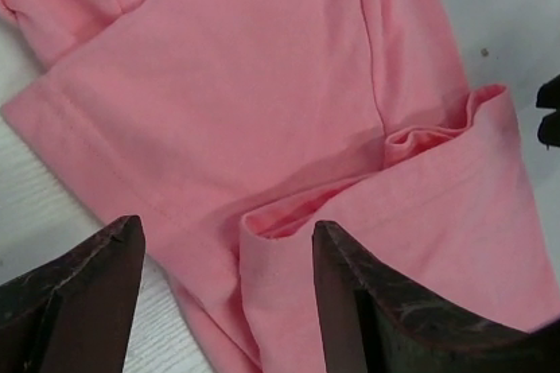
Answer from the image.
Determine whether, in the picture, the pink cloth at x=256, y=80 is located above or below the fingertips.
above
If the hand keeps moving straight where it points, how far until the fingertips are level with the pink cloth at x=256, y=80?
9.9 centimetres
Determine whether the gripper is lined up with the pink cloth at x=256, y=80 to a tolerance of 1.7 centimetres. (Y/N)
N
